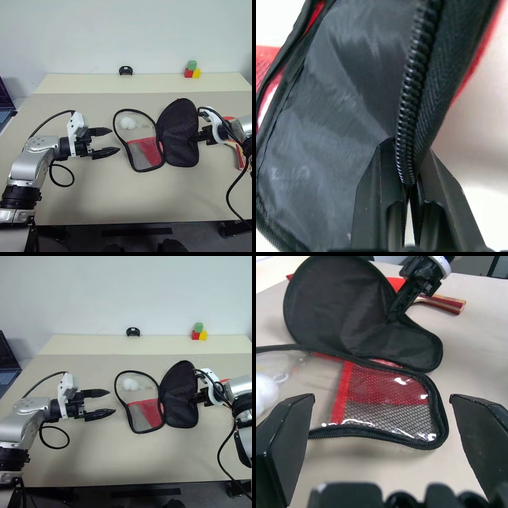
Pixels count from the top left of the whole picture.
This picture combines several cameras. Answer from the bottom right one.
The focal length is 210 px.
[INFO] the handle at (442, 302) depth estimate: 46.9 cm
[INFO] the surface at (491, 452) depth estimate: 7.5 cm
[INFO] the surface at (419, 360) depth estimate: 31.2 cm
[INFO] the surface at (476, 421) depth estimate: 8.4 cm
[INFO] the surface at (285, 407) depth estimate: 7.3 cm
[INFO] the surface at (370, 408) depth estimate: 21.5 cm
